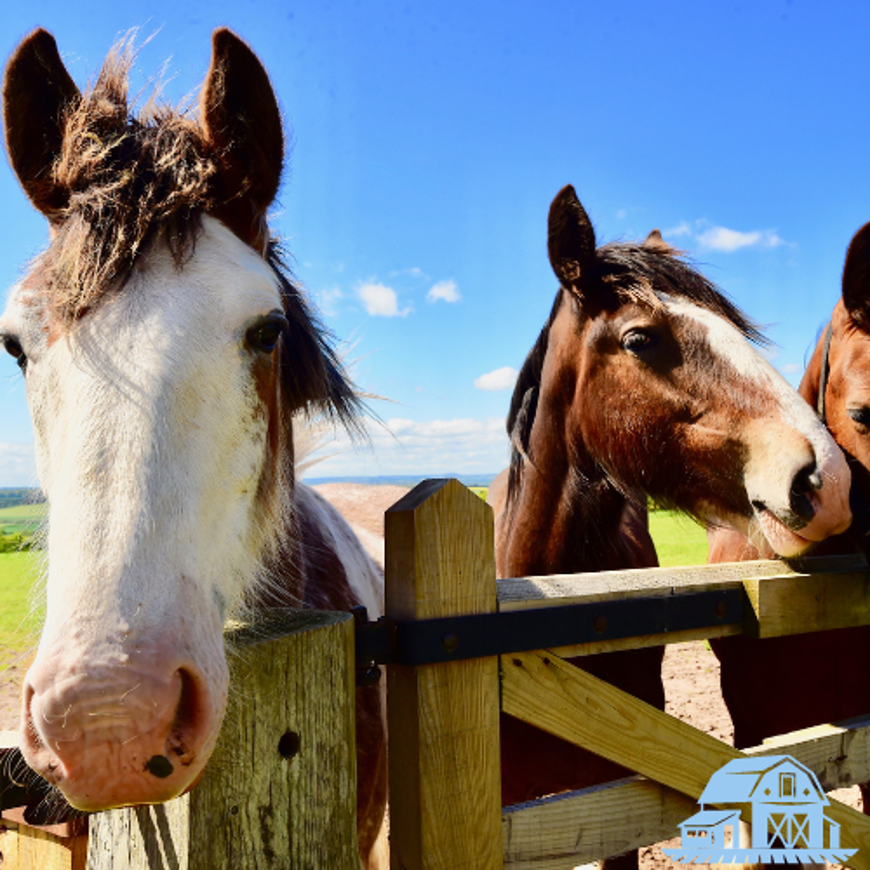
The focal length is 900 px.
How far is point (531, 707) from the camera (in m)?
1.281
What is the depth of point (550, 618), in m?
1.284
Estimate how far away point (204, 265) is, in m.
1.256
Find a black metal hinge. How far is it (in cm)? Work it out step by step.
Position in the image: (538, 627)
Edge pixels: (357, 648), (740, 606)
Span in pixels = sqrt((740 - 357)^2 + (648 - 606)^2) = 385 px
Actual span ≈ 54.0 cm
Depth = focal length * actual span / span in pixels = 900 * 54.0 / 385 = 126.2 cm
